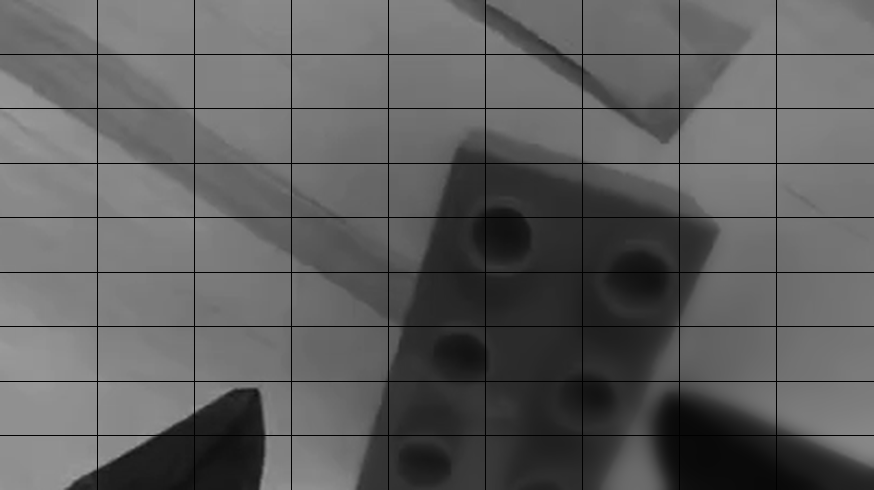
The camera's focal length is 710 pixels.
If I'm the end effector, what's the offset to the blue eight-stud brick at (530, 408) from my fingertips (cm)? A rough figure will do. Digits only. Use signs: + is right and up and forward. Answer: +0, +1, -2
